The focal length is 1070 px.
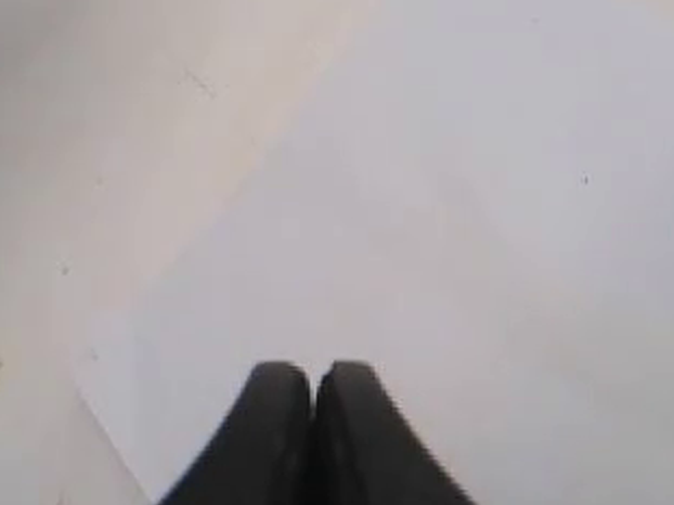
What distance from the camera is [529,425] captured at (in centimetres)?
31.9

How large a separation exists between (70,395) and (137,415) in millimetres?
41

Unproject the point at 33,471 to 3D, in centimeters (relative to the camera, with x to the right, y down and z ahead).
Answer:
(-11.9, 8.6, 42.3)

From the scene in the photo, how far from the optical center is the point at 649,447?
298 mm

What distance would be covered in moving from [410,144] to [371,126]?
21mm

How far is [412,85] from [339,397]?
29.8cm

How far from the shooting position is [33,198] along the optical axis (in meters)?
0.49

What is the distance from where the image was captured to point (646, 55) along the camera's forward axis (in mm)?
345

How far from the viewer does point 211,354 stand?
396 millimetres

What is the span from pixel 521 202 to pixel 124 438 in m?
0.17

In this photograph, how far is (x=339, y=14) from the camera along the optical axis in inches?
16.92

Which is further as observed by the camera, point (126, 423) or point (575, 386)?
point (126, 423)

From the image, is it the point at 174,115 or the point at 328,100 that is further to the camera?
the point at 174,115

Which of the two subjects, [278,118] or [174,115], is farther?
[174,115]

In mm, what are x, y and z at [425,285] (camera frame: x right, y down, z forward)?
(29, 11, 357)

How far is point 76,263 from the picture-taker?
457mm

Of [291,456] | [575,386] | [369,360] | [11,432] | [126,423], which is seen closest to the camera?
[291,456]

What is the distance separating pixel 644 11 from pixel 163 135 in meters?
0.21

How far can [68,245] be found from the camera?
46.5 centimetres

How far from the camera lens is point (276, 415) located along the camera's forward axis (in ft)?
0.33

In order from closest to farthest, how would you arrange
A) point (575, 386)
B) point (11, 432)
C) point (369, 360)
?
point (575, 386) → point (369, 360) → point (11, 432)

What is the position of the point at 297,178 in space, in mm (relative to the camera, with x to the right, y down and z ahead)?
(-15, -28, 406)

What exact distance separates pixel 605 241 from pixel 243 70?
0.609 ft
